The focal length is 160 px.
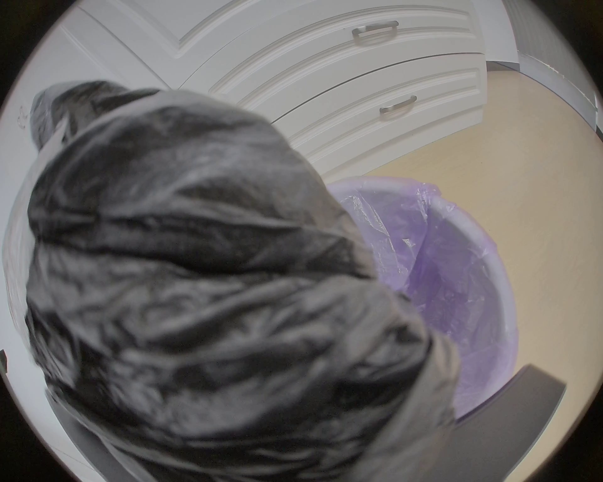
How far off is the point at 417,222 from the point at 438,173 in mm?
389

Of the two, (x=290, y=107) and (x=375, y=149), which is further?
(x=375, y=149)

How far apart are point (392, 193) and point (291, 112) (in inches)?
11.85

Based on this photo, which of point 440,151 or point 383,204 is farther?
point 440,151

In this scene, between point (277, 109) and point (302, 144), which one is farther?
point (302, 144)

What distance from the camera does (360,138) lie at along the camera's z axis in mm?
352

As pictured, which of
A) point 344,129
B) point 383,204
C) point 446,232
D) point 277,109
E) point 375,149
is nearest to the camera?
point 446,232

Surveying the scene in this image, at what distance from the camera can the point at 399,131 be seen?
34.1 cm

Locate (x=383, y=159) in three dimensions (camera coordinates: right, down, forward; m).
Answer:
(0.239, -0.238, 0.413)

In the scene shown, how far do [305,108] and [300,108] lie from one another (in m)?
0.012

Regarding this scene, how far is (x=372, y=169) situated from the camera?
1.436ft

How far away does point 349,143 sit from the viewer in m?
0.359

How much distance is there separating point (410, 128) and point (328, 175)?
268 millimetres

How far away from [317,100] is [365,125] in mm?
134

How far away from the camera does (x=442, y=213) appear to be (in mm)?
86

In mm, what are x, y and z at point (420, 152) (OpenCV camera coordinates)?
(354, -266, 383)

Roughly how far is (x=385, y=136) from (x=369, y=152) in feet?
0.198

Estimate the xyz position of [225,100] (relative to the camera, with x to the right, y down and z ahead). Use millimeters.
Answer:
(-148, -275, 237)

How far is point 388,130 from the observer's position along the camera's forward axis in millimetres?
338

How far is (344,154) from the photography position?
38.4cm

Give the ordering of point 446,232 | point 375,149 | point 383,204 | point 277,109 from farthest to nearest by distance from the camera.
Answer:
point 375,149
point 277,109
point 383,204
point 446,232

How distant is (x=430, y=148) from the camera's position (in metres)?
0.370

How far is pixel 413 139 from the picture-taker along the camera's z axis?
36.3 centimetres
